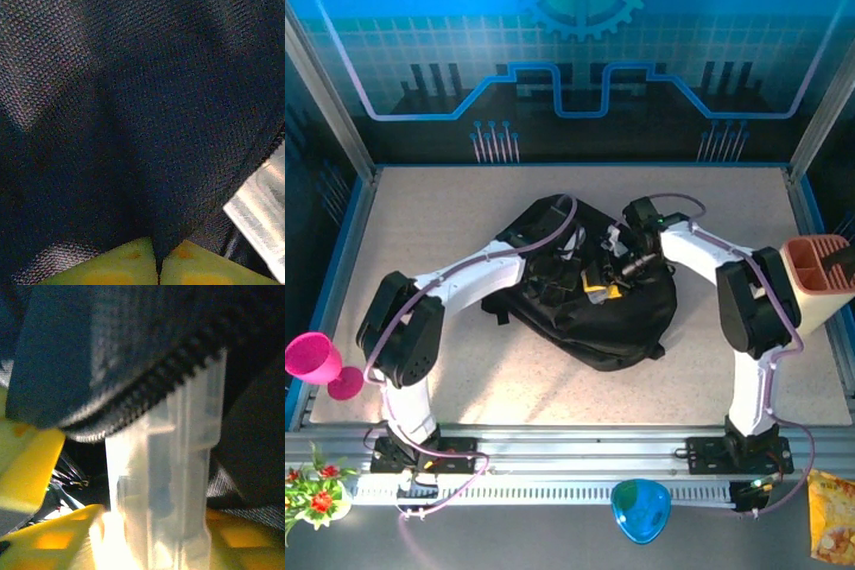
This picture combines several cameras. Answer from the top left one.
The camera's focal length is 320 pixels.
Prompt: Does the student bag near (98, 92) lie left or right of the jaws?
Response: left

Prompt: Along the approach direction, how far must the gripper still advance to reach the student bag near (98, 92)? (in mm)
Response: about 19 millimeters

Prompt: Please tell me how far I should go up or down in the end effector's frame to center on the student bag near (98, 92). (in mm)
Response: up: 44 millimeters

